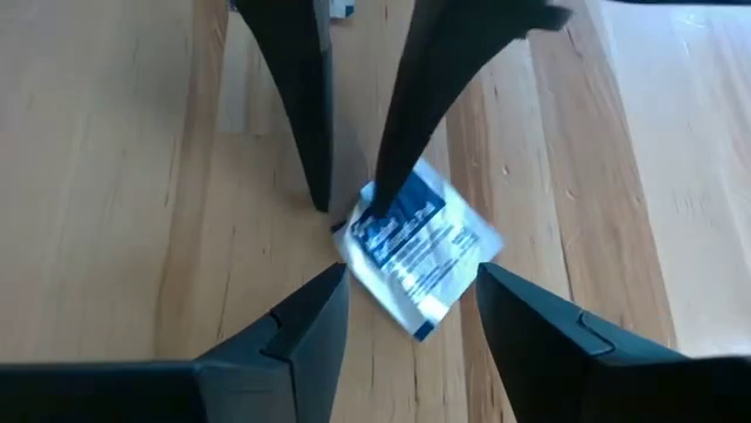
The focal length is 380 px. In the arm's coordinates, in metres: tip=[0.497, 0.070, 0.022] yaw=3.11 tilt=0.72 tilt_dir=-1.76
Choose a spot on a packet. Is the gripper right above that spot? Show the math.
Packet: pixel (428, 252)
Spot straight below the gripper: (402, 289)
Gap right in the picture ≈ 0.010 m
Gap up in the picture ≈ 0.013 m
Picture right, in the arm's axes = (cos(yaw), sin(yaw)) = (cos(3.11), sin(3.11)) = (-1.000, 0.032)
Picture up, in the arm's axes = (-sin(yaw), cos(yaw)) = (-0.032, -1.000)
Move = gap right · picture right + gap up · picture up = 0.010 · (-1.000, 0.032) + 0.013 · (-0.032, -1.000) = (-0.010, -0.013) m
New position = tip + move = (0.497, 0.070) + (-0.010, -0.013) = (0.487, 0.057) m
Distance to move = √((-0.010)² + (-0.013)²) = 0.016 m
Lined up (within 0.02 m)? 0.016 < 0.02, so yes
